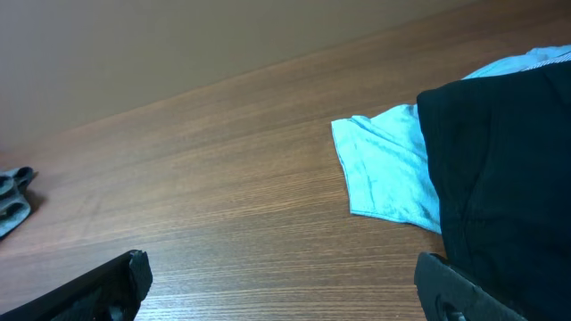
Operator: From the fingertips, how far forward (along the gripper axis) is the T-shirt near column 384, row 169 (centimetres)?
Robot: about 19.5 centimetres
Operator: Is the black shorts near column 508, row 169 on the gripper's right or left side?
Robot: right
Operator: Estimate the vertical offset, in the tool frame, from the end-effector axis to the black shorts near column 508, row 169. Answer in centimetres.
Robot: 2.9 centimetres down
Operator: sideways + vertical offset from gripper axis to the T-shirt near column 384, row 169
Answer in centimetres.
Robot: 10.3 centimetres right and 6.2 centimetres down
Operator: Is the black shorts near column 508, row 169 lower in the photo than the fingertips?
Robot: no
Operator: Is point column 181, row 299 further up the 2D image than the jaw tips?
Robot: no
